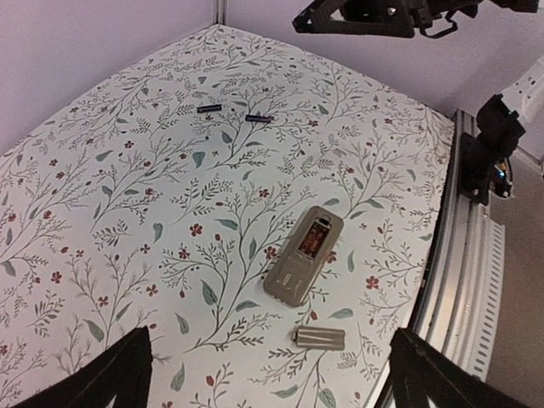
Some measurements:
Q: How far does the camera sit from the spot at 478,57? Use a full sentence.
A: Relative to the camera, the spot at 478,57 sits at a depth of 0.490 m.
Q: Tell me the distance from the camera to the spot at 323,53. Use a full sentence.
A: The estimated depth of the spot at 323,53 from the camera is 0.700 m.
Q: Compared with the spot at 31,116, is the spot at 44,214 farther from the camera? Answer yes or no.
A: no
